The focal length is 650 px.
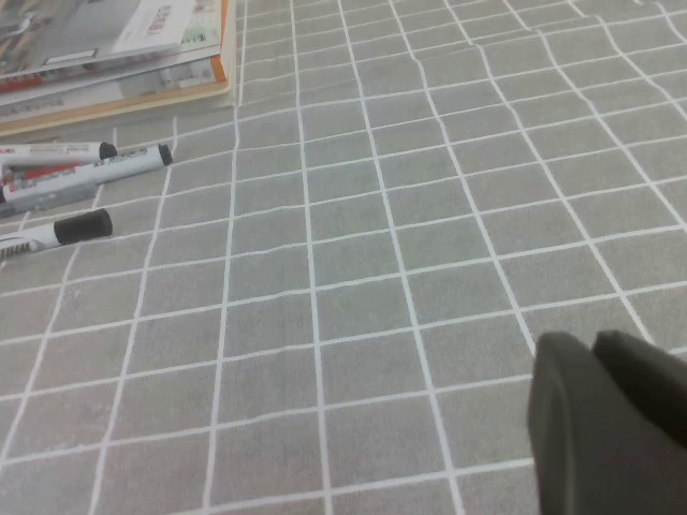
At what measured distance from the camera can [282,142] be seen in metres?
0.464

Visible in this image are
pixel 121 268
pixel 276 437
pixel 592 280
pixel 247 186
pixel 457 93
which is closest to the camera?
pixel 276 437

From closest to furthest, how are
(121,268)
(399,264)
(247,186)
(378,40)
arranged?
(399,264) < (121,268) < (247,186) < (378,40)

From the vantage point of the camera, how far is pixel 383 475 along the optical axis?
0.252 meters

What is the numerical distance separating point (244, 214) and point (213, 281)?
61mm

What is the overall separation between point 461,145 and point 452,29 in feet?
0.622

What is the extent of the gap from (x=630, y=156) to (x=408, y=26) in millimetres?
272

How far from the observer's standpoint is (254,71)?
56.6cm

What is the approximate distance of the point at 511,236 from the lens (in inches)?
13.59

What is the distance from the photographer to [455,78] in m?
0.492

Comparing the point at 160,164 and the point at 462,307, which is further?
the point at 160,164

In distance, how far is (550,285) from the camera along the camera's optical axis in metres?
0.313

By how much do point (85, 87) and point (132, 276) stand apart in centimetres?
20.8

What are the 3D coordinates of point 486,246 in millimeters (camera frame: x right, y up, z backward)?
(80, 10, -343)

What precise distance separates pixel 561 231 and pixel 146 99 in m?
0.337

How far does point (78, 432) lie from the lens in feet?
0.967

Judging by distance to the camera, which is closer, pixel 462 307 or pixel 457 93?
pixel 462 307

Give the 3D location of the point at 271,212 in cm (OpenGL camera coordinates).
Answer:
(-3.9, 3.2, -40.0)

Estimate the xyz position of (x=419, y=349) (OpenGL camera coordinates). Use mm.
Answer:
(39, -39, -297)

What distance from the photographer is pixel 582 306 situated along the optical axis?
0.300 m

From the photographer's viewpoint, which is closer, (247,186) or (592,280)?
(592,280)

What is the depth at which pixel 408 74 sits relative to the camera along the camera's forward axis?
511 mm

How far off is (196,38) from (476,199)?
0.883 ft
